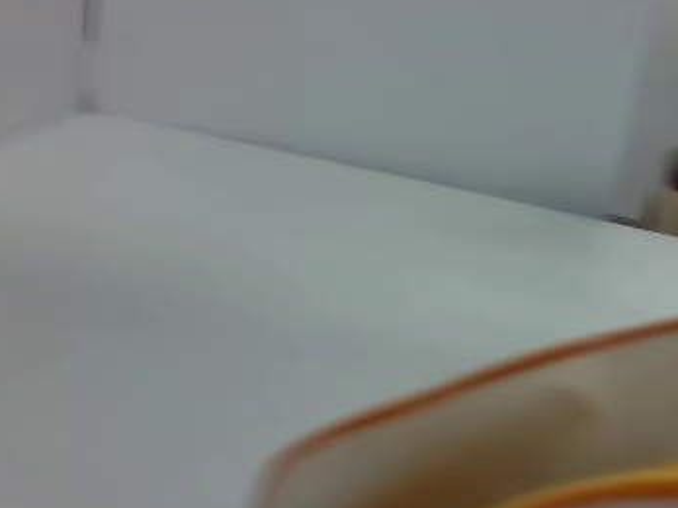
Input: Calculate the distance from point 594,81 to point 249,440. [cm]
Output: 47.6 centimeters
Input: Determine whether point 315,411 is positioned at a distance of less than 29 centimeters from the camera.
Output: No
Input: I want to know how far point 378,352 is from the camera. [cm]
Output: 56.9 centimeters
